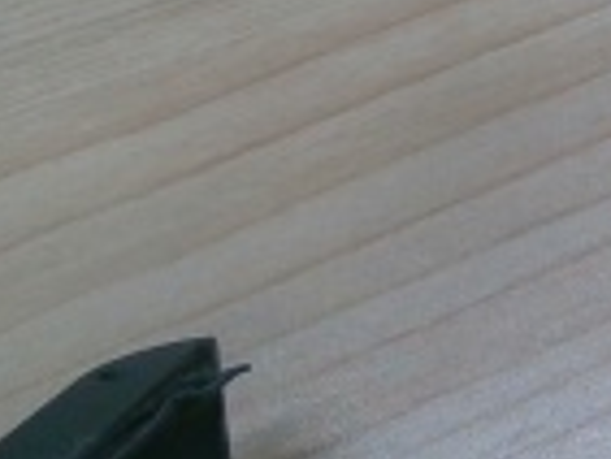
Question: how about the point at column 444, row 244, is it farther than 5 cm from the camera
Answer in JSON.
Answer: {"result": true}

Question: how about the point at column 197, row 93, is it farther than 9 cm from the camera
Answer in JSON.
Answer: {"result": true}

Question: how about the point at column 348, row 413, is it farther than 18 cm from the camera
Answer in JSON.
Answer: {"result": false}

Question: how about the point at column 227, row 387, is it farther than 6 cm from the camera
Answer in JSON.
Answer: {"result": true}

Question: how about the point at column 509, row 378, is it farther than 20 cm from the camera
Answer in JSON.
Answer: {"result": false}

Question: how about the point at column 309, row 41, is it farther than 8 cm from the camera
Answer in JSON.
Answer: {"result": true}

